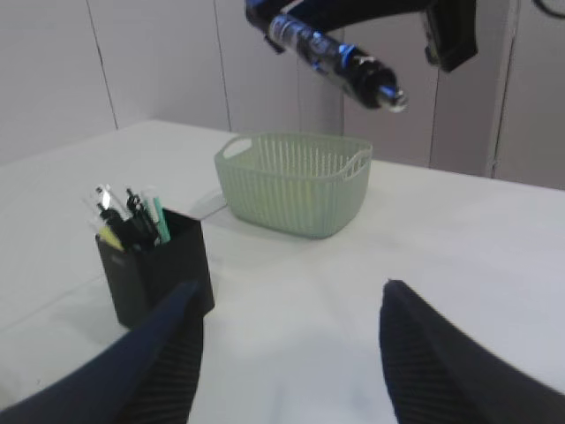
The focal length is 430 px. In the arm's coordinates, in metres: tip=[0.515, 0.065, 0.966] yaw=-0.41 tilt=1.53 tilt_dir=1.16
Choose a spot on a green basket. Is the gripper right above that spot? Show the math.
Green basket: pixel (295, 181)
Spot straight below the gripper: below the image
Error right in the image ≈ 0.003 m
Error up in the image ≈ 0.400 m
Image right, in the arm's axes = (cos(yaw), sin(yaw)) = (cos(-0.41), sin(-0.41)) = (0.917, -0.399)
Image up, in the arm's axes = (-sin(yaw), cos(yaw)) = (0.399, 0.917)
Move = error right × image right + error up × image up = 0.003 × (0.917, -0.399) + 0.400 × (0.399, 0.917) = (0.162, 0.366) m
Goal = tip + move = (0.515, 0.065) + (0.162, 0.366) = (0.677, 0.431) m
Length of the move = √(0.162² + 0.366²) = 0.400 m
Lined up (within 0.02 m)? 0.400 ≥ 0.02, so no
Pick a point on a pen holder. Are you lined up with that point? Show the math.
Pen holder: pixel (155, 264)
Spot straight below the gripper: below the image
Error right in the image ≈ -0.124 m
Error up in the image ≈ 0.235 m
Image right, in the arm's axes = (cos(yaw), sin(yaw)) = (cos(-0.41), sin(-0.41)) = (0.917, -0.399)
Image up, in the arm's axes = (-sin(yaw), cos(yaw)) = (0.399, 0.917)
Move = error right × image right + error up × image up = -0.124 × (0.917, -0.399) + 0.235 × (0.399, 0.917) = (-0.020, 0.265) m
Goal = tip + move = (0.515, 0.065) + (-0.020, 0.265) = (0.495, 0.330) m
Length of the move = √((-0.020)² + 0.265²) = 0.266 m
Lined up (within 0.02 m)? 0.266 ≥ 0.02, so no
